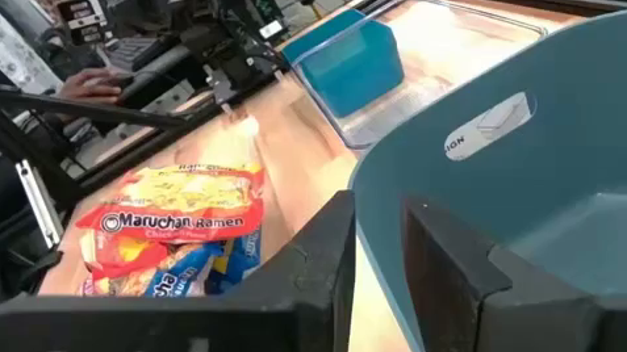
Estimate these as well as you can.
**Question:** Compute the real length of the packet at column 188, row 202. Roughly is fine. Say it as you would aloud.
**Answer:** five inches

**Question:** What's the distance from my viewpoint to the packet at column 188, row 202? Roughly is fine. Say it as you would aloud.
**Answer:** thirteen inches

